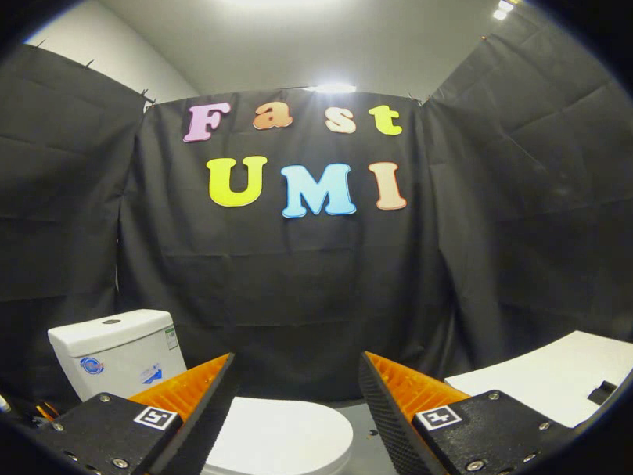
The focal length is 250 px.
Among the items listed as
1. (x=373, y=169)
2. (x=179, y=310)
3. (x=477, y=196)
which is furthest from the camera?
(x=373, y=169)

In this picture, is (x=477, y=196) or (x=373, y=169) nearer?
(x=477, y=196)

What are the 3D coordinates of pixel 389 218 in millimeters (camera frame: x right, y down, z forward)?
(371, -111, 1250)

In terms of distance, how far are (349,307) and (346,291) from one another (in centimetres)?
9.1

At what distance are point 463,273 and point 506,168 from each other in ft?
1.822

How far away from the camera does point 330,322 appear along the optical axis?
45.79 inches

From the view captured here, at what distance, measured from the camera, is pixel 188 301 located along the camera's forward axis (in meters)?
1.107

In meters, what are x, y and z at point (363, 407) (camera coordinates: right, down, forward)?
(0.263, 1.027, 1.021)

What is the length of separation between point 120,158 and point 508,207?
1.920 metres

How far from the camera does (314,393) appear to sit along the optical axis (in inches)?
43.11

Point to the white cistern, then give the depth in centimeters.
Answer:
[115,349], 36.3 centimeters

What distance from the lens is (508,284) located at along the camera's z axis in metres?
0.718

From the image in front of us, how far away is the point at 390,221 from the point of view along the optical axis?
124.7cm

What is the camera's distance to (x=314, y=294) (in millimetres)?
1178

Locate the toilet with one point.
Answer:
[267,466]

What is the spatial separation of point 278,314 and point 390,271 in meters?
0.598

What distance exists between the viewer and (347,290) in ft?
3.915

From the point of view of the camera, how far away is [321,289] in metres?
1.184

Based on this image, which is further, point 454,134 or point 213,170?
point 213,170

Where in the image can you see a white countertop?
(561, 376)
